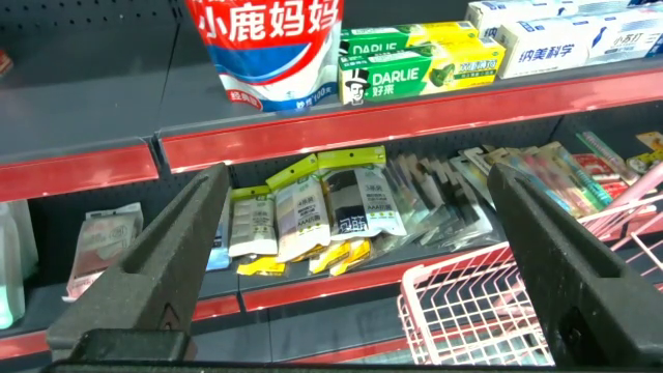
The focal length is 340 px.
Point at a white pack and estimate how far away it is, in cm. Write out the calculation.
Position in the image: (252, 232)
Edge pixels: (232, 222), (273, 219)
Size in pixels = sqrt((273 - 232)^2 + (222 - 219)^2) = 41 px
True size: about 8.2 cm
Distance = focal length * true size / size in pixels = 340 * 8.2 / 41 = 68.0 cm
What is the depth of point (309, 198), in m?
0.69
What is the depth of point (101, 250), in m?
0.70
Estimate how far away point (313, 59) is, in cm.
32.7
